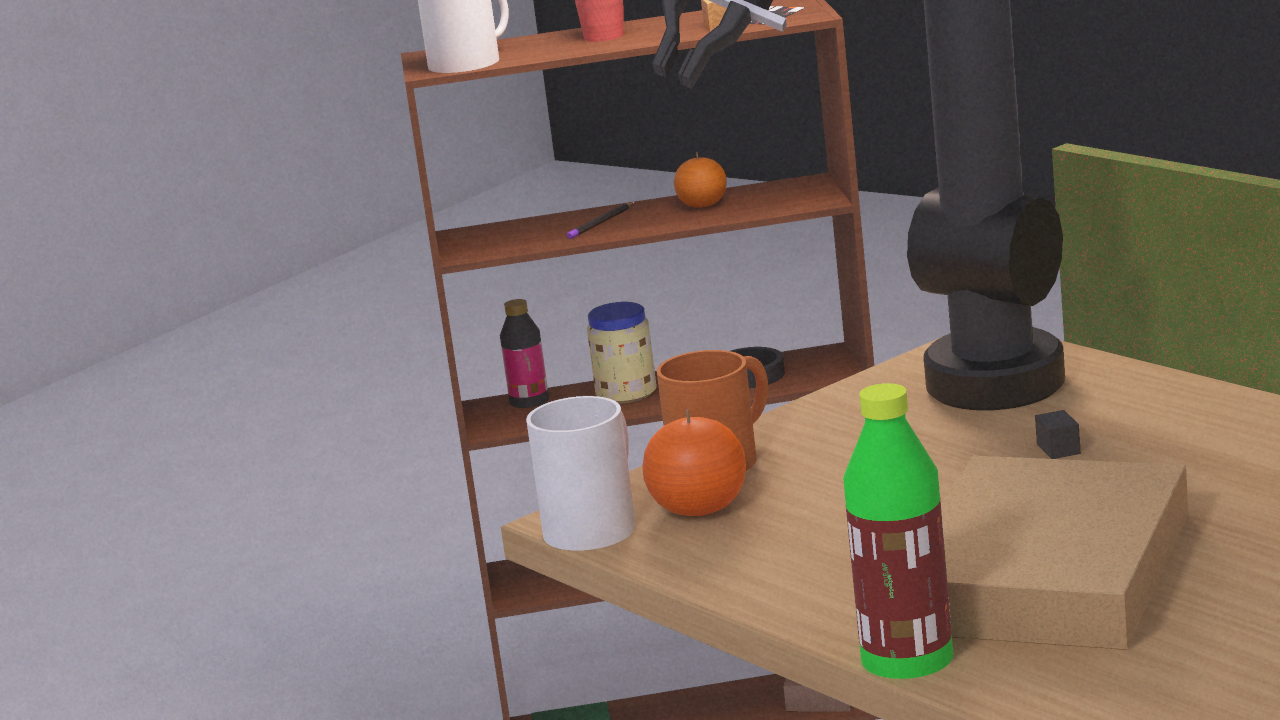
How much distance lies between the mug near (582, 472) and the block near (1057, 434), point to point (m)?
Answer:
About 0.37 metres.
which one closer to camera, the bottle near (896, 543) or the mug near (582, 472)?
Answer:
The bottle.
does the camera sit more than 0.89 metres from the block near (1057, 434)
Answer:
Yes.
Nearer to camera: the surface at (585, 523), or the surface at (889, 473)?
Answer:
The surface at (889, 473).
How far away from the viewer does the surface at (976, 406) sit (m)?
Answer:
About 2.06 metres.
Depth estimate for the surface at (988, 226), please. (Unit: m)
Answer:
About 2.02 metres.
